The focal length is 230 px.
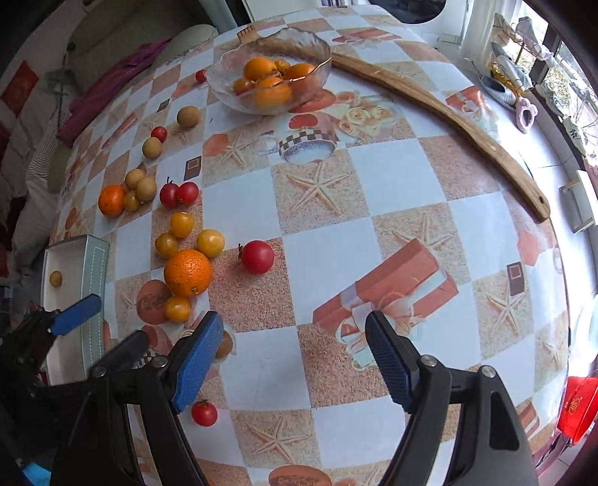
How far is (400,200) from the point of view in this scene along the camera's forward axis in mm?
153

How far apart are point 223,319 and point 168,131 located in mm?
237

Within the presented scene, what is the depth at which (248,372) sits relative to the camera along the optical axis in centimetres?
15.0

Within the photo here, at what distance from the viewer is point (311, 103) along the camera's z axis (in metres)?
0.19

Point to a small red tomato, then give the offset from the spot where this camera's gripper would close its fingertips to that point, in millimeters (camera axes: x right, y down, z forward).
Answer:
(204,413), offset (-68, 82, 4)

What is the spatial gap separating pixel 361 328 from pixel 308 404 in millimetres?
66

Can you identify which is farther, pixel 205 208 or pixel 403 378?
pixel 205 208

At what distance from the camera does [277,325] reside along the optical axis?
0.502 ft

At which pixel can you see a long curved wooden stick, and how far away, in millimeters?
(449, 112), 146 millimeters

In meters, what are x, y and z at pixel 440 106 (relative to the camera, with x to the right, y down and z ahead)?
(0.138, -0.140, 0.149)

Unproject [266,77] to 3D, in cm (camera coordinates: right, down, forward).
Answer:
(-2.7, -17.4, 17.5)

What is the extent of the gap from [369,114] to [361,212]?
0.10m

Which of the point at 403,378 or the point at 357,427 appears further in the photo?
the point at 357,427

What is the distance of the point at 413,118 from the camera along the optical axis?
0.16m

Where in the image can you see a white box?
(93, 269)

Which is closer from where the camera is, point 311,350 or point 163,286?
point 311,350

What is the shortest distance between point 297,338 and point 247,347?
0.04m

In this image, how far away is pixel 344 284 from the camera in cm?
15.0

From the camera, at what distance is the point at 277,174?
0.18 metres

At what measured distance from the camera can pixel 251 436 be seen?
13.7 centimetres
